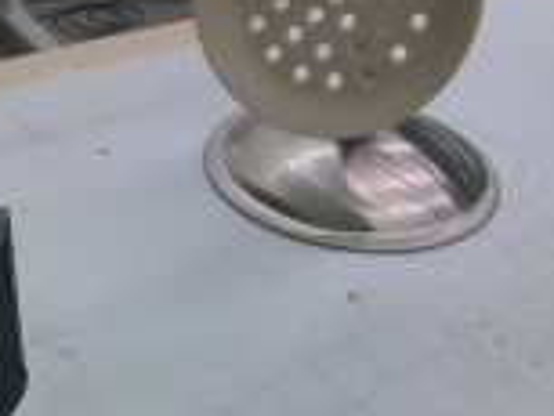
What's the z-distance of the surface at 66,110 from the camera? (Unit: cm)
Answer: About 42.9 centimetres from the camera.
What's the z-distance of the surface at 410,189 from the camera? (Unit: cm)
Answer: About 38.5 centimetres from the camera.
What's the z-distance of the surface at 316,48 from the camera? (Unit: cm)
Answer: About 34.5 centimetres from the camera.
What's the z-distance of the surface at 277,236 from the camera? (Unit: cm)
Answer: About 35.0 centimetres from the camera.
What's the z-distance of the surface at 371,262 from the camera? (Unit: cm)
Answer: About 34.2 centimetres from the camera.
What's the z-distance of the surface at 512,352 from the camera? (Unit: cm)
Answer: About 30.3 centimetres from the camera.
